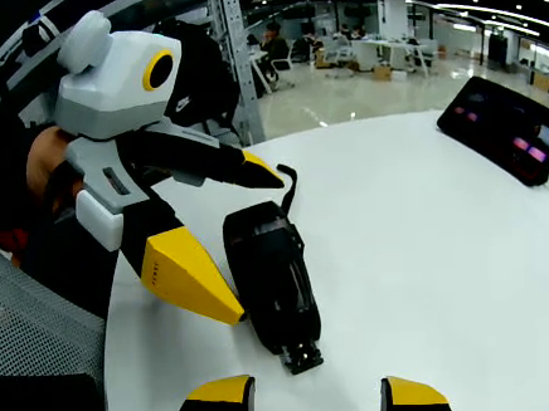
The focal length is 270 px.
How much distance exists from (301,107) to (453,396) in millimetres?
2905

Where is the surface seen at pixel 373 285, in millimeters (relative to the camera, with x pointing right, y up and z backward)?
(82, -66, -204)

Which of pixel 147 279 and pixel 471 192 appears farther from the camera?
pixel 471 192

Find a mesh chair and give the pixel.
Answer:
(0, 343)

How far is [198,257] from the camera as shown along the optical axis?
4.31 inches

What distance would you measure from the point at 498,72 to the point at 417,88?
2.71 metres

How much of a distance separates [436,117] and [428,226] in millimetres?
376

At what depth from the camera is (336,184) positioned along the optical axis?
32.8cm

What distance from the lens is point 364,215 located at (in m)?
0.27

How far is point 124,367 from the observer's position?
188 mm

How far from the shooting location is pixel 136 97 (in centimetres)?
12.2

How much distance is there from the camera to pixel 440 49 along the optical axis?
3.91 m

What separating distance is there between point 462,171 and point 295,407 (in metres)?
0.36

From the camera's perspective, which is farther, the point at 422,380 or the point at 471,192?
the point at 471,192

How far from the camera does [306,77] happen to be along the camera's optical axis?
3.86 meters

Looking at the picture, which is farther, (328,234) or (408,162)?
(408,162)

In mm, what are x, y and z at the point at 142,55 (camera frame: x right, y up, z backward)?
(-68, 77, -108)

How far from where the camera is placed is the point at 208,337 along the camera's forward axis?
0.20m
